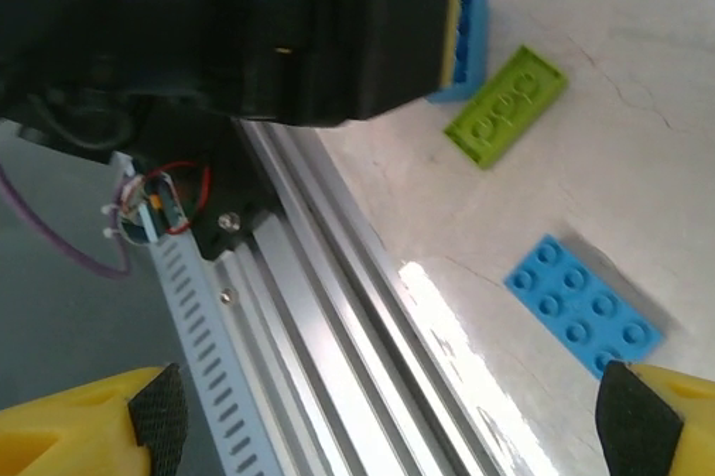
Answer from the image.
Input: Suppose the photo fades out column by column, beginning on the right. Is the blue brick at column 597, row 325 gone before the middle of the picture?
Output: yes
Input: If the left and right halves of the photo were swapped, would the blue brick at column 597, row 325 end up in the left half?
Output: yes
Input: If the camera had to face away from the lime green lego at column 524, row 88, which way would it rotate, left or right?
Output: left
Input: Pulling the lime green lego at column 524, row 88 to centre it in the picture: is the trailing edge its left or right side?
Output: right
